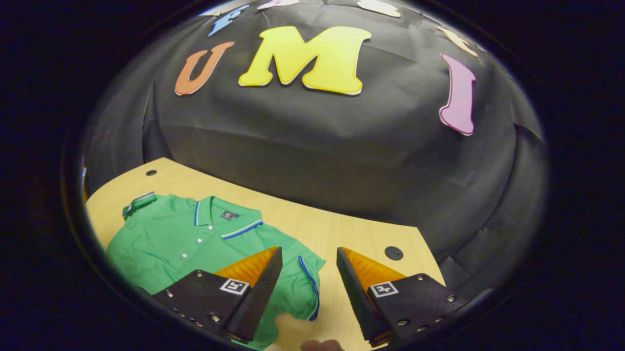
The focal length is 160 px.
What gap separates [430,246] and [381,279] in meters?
0.594

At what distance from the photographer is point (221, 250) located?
0.230 m

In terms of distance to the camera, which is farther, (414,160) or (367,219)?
(367,219)

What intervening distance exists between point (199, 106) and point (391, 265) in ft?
2.580

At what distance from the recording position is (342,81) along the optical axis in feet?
1.007

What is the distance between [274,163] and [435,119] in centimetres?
47.1

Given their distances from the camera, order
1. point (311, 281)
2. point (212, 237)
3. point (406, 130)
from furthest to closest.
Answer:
point (406, 130) → point (212, 237) → point (311, 281)

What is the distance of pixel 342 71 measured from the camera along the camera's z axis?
0.296 metres

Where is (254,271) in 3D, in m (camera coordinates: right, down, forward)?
(-0.044, 0.077, 0.091)

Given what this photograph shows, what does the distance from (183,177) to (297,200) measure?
0.444 m

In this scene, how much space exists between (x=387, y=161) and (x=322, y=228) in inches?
9.95

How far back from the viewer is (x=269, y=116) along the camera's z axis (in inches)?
14.71

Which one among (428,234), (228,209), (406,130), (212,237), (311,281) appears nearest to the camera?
(311,281)

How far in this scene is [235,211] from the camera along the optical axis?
0.357m

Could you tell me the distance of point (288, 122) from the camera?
372mm

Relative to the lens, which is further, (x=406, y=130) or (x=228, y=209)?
(x=228, y=209)

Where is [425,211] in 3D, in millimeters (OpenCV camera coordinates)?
(359, 116, 399)

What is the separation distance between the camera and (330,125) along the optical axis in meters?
0.356

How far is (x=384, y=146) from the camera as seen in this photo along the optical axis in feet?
1.149

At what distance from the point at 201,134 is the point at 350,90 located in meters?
0.501

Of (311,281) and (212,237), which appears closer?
(311,281)

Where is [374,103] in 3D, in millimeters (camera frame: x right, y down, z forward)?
(147, -208, 312)

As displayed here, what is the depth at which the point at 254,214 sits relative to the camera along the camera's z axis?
35.4 centimetres
